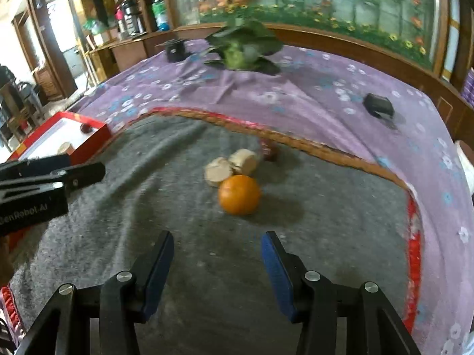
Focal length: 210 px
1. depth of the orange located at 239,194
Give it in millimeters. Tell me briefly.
The orange located at 239,194 sits about 162mm away.
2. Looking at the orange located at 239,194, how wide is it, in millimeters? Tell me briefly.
It's about 34mm across.
